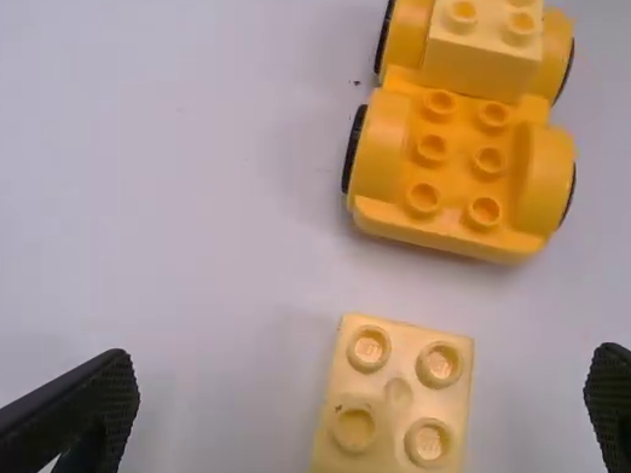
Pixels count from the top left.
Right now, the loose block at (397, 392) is 1.4 cm from the gripper tips.
